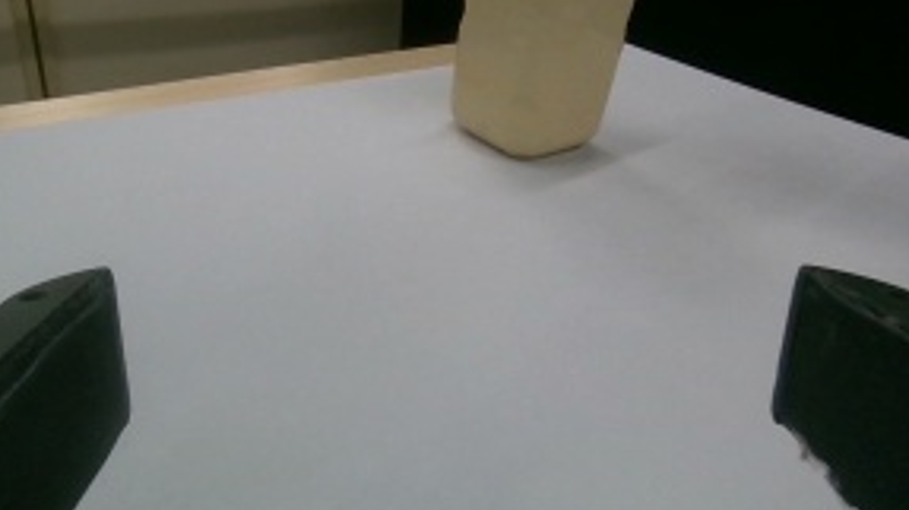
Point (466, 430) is 0.0 cm above the tabletop.
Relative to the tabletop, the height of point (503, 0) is 9.5 cm.
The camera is 17.8 cm above the tabletop.
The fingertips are 11.3 cm off the tabletop.
